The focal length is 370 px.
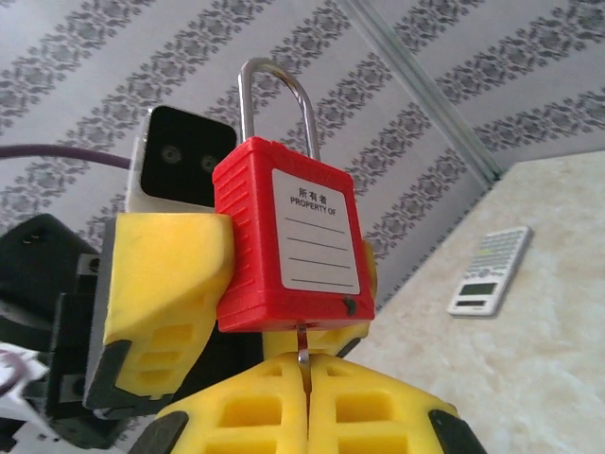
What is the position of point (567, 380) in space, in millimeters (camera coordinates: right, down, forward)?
(265, 150, 368)

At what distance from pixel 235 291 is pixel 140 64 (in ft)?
2.399

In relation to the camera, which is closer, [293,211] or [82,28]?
[293,211]

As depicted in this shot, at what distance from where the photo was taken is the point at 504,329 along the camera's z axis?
47.1 centimetres

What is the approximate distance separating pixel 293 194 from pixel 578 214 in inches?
23.11

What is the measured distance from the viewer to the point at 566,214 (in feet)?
1.786

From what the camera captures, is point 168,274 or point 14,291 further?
point 14,291

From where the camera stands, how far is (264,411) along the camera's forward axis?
0.072 meters

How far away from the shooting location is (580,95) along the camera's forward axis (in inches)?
21.97

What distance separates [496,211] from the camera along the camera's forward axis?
27.18 inches

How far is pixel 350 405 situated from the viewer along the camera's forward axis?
0.235ft

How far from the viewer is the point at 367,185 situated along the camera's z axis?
2.611ft

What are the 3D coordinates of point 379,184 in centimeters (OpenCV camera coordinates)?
(16.5, -9.9, 80.2)

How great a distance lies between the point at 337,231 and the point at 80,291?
0.109 meters

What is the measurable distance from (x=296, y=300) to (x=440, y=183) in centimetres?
82.0

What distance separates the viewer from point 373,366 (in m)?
0.613

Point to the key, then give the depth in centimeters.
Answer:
(302, 344), 9.1 centimeters

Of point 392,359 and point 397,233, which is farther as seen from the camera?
point 397,233
